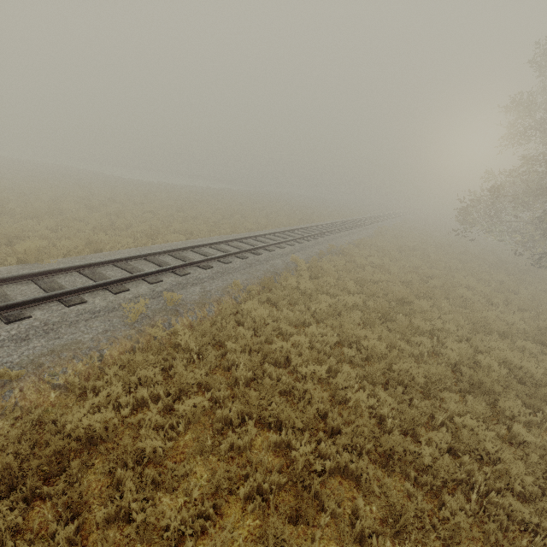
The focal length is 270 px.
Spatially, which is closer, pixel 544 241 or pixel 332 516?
pixel 332 516

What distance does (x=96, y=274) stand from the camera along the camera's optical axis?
809 centimetres

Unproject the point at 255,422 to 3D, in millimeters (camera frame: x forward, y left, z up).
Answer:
(5055, 340, -2756)

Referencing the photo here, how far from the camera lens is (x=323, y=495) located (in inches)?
151

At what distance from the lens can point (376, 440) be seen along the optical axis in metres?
4.63

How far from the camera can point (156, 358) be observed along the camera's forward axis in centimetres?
573

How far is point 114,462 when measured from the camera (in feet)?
12.6

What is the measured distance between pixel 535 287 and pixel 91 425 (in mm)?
21649

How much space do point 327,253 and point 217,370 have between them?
1118 centimetres

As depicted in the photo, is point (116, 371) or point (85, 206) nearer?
point (116, 371)

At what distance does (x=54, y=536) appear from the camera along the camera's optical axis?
3141 millimetres

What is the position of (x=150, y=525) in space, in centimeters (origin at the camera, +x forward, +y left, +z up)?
(318, 143, -293)

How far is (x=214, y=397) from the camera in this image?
5.25 m

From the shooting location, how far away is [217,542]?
305 centimetres

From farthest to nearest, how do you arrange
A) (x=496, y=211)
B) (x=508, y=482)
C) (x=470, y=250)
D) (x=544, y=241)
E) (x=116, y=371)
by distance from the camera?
(x=470, y=250), (x=496, y=211), (x=544, y=241), (x=116, y=371), (x=508, y=482)

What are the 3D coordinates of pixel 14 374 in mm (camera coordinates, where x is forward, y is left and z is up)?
(4492, 4247, -1664)

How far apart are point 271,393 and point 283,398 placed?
0.85ft

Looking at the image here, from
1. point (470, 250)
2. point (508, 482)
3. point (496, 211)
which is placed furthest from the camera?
point (470, 250)

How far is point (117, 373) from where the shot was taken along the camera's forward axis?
511 cm

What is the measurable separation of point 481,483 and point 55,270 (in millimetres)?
10542

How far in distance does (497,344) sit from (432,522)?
628 cm

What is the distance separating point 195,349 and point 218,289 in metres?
3.30

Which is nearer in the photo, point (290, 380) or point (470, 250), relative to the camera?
point (290, 380)
